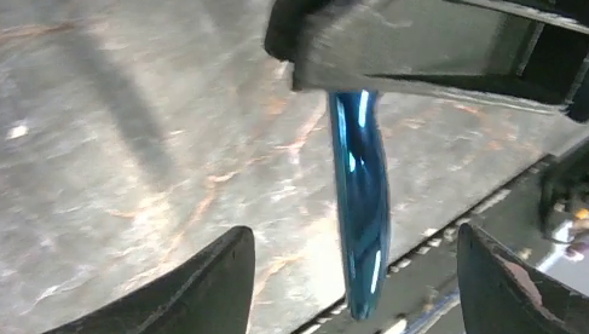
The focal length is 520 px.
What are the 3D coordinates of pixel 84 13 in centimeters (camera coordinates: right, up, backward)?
(-7.4, 5.4, -19.5)

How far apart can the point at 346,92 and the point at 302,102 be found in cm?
13.9

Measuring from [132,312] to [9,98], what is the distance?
5.19 inches

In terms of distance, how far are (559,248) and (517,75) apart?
0.447m

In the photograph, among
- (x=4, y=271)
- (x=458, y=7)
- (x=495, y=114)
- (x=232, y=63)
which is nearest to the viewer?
(x=458, y=7)

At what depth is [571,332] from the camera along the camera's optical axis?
0.069m

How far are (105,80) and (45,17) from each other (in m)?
0.029

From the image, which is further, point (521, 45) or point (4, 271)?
point (4, 271)

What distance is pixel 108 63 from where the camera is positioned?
0.205 metres

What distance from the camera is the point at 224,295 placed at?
0.115m

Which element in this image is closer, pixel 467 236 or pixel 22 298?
pixel 467 236

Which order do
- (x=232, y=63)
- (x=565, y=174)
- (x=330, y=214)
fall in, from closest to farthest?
(x=232, y=63) < (x=330, y=214) < (x=565, y=174)

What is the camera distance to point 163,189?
9.19 inches

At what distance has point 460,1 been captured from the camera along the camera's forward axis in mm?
115

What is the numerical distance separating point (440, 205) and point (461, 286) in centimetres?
23.9

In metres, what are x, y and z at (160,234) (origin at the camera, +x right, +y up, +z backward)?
(-0.058, -0.030, -0.239)

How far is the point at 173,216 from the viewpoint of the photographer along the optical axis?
0.787 ft

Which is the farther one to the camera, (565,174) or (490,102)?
(565,174)

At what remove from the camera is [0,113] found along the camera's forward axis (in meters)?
0.189

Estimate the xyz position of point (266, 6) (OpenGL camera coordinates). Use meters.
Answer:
(-0.012, 0.072, -0.237)

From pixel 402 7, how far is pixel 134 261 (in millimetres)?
172

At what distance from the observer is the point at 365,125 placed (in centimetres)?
13.3

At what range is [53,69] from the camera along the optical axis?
0.639 ft
